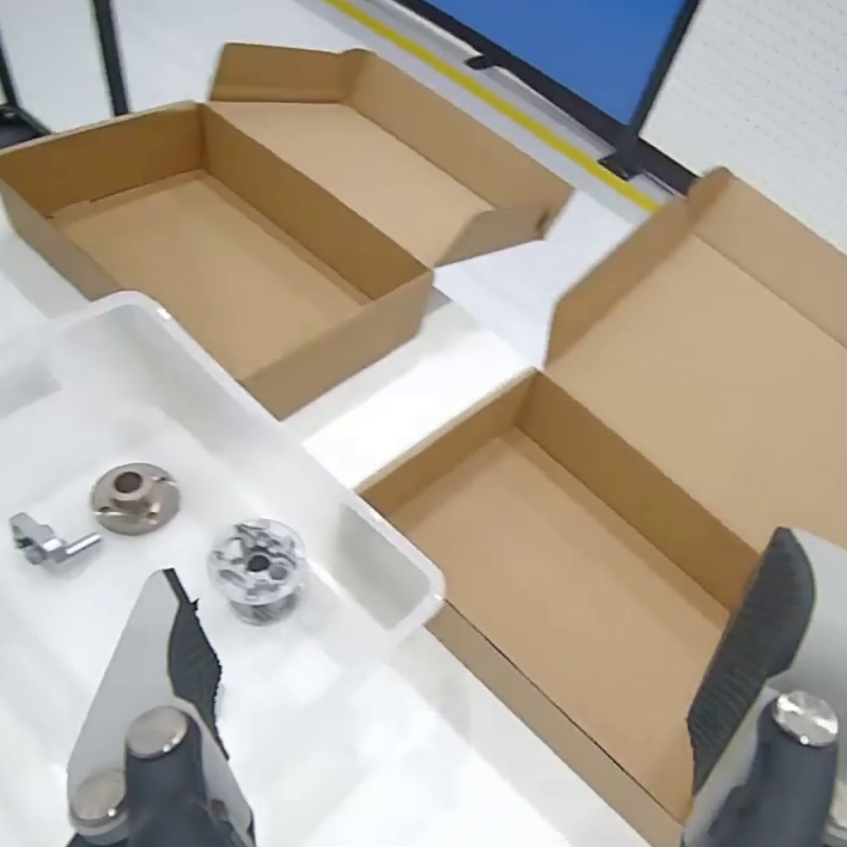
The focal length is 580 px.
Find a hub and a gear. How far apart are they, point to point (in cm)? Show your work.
Hub: at (136, 495), depth ≈ 37.5 cm
Gear: at (260, 570), depth ≈ 36.0 cm
Difference across the image ≈ 10.0 cm
Depth difference = 37.5 − 36.0 = 1.5 cm
Distance = √(difference across the image² + depth difference²) = √(10.0² + 1.5²) = 10.1 cm
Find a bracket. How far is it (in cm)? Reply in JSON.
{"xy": [53, 544], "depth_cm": 34.9}
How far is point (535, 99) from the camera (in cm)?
196.1
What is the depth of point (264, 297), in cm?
50.8
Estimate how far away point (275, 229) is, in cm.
55.7
